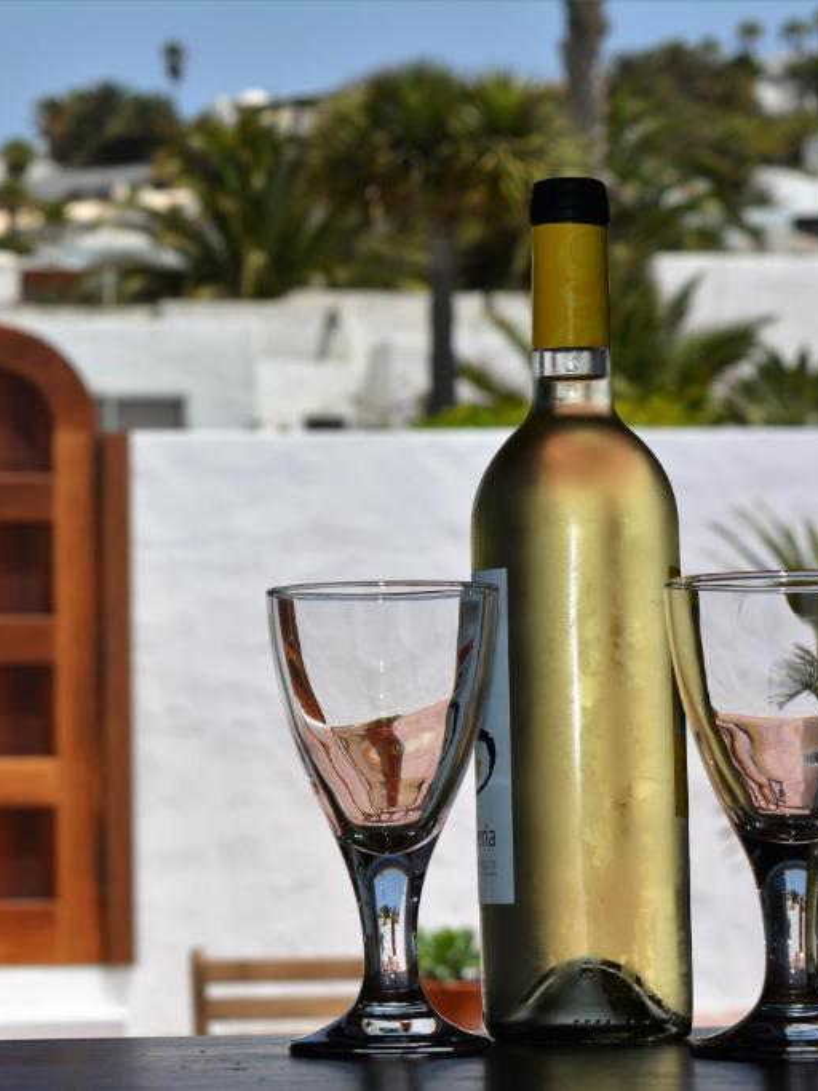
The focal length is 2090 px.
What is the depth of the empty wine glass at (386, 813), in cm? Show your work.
Opposite edges: (380, 580), (380, 1058)
Physical span ≈ 16.5 cm
Span in pixels = 1058 − 580 = 478 px
Depth = focal length × physical span / span in pixels = 2090 × 16.5 / 478 = 72.1 cm
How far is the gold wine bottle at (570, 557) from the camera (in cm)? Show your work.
Opposite edges: (569, 177), (586, 1045)
Physical span ≈ 32.6 cm
Span in pixels = √((586 − 569)² + (1045 − 177)²) = 868 px
Depth = focal length × physical span / span in pixels = 2090 × 32.6 / 868 = 78.5 cm
